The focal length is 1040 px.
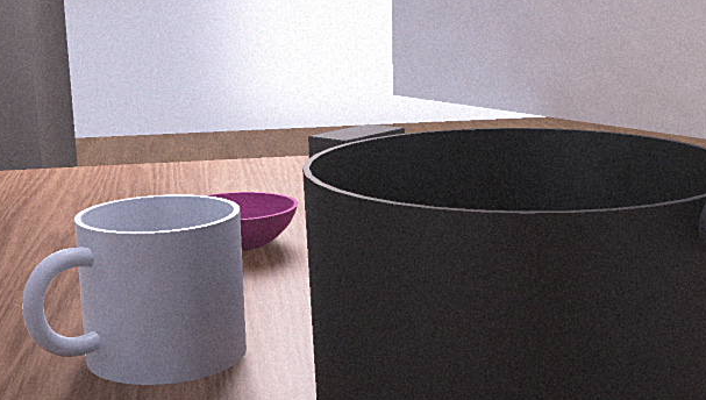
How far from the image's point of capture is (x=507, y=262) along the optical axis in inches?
15.43

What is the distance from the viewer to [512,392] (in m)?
0.41

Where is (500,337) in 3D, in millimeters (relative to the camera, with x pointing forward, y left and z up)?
(400, -57, -53)

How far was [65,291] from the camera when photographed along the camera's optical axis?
26.97 inches

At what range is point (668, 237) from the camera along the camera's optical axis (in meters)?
0.40

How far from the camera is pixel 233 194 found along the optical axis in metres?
0.82

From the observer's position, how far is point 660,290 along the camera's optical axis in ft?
1.32

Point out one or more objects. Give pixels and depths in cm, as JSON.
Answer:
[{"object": "pot", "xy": [536, 295], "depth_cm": 39.4}, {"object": "mug", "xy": [150, 290], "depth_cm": 51.8}]

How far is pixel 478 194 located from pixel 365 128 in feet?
1.34

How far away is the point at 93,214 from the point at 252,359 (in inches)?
4.61

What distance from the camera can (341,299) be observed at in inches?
17.36

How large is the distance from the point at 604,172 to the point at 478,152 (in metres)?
0.07

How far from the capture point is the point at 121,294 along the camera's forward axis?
521 mm

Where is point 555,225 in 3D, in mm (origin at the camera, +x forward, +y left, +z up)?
(386, -75, -9)
